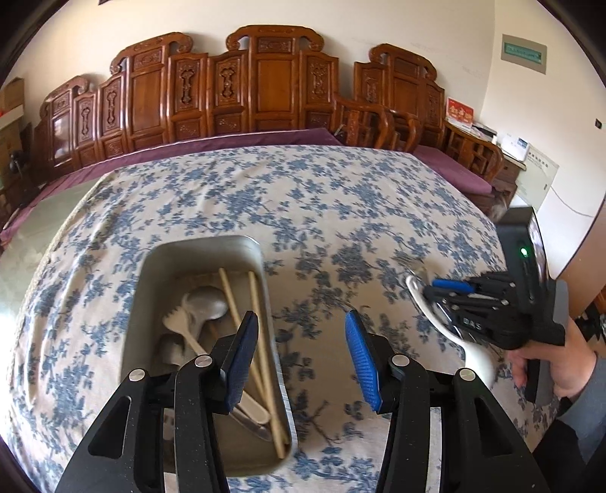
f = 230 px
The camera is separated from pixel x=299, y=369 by 19 cm.
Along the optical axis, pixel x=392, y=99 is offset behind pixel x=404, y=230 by 74 cm.
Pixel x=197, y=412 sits 5 cm from the camera.
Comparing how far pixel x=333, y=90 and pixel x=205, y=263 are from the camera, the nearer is pixel x=205, y=263.
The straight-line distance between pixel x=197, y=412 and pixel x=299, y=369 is 15 cm.
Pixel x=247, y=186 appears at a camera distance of 41 cm.
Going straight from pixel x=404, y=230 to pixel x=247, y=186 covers 29 cm.
